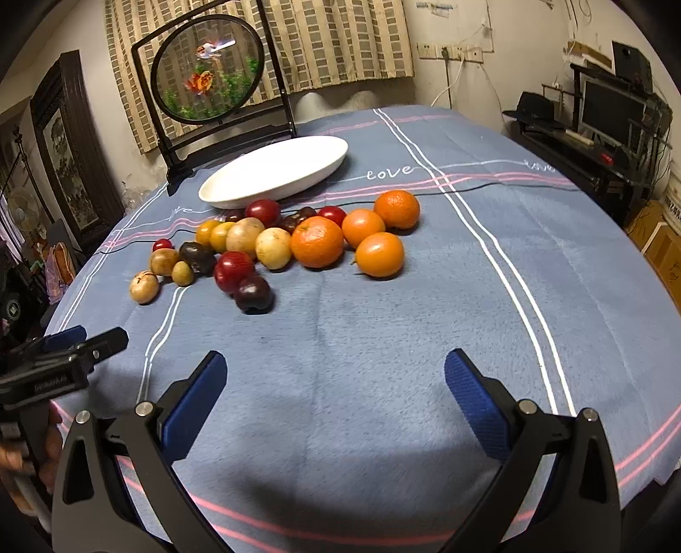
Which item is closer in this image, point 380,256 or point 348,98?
point 380,256

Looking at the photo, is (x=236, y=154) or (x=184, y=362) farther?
(x=236, y=154)

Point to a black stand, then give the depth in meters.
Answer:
(212, 81), 0.437 meters

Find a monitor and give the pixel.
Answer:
(608,111)

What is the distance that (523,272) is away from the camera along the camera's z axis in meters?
0.174

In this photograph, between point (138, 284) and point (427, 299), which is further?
point (138, 284)

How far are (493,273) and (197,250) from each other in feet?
0.910

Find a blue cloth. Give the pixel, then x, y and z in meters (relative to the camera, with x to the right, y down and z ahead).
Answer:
[383, 340], at (0.030, 0.041, 0.166)

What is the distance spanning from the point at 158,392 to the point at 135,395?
32mm

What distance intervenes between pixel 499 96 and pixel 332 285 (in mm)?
1427

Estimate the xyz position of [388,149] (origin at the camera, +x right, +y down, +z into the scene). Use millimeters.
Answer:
(87, -219, 401)

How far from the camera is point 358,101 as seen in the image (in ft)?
3.351

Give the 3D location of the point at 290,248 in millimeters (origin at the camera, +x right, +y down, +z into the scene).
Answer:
(-42, -26, 232)

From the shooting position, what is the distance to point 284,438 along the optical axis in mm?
128

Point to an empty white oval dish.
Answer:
(274, 171)

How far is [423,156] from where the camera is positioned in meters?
0.358

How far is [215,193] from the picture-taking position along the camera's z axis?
0.403 m

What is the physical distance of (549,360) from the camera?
12.1cm

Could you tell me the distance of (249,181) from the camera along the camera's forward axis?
0.424 m

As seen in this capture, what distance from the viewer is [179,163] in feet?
1.866

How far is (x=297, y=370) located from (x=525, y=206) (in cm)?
28.2
